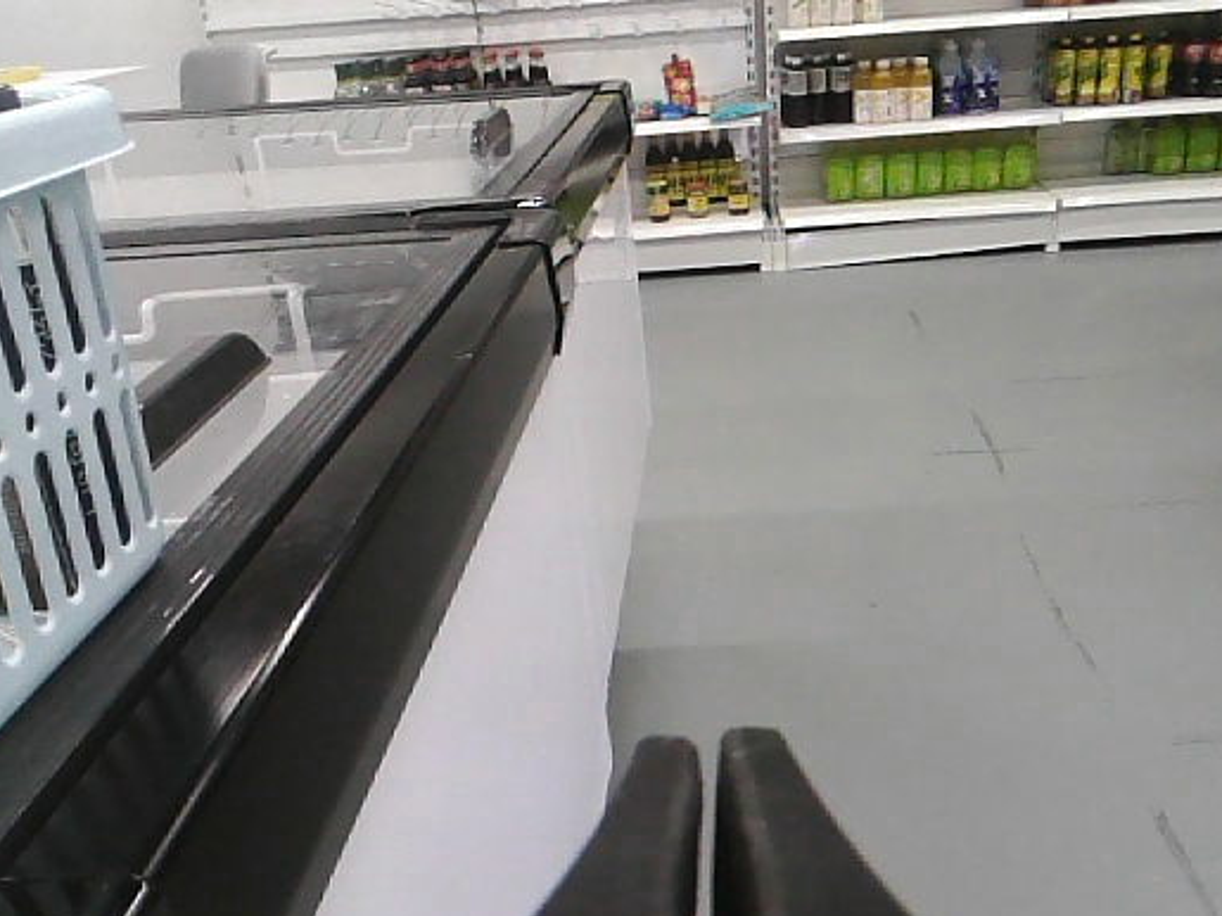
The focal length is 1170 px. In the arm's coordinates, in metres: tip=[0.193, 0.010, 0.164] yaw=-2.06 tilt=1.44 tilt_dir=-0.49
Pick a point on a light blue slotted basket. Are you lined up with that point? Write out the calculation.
Light blue slotted basket: at (51, 404)
Spot straight below the gripper: below the image
Offset right in the image: about -0.183 m
Offset up in the image: about 0.220 m
Image right, in the arm's axes = (cos(yaw), sin(yaw)) = (cos(-2.06), sin(-2.06)) = (-0.470, -0.883)
Image up, in the arm's axes = (-sin(yaw), cos(yaw)) = (0.883, -0.470)
Move = offset right * image right + offset up * image up = -0.183 * (-0.470, -0.883) + 0.220 * (0.883, -0.470) = (0.280, 0.058) m
Goal = tip + move = (0.193, 0.010) + (0.280, 0.058) = (0.473, 0.068) m
Distance to move = sqrt(0.280^2 + 0.058^2) = 0.286 m
Lined up (within 0.02 m)? 0.286 >= 0.02, so no
